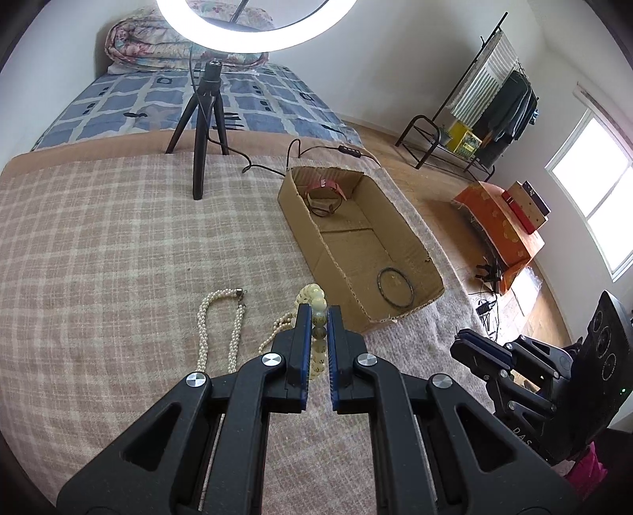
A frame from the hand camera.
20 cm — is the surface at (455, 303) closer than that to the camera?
no
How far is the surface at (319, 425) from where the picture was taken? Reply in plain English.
Estimated at 20.9 cm.
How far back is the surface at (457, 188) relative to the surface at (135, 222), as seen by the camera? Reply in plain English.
My estimate is 170.8 cm.
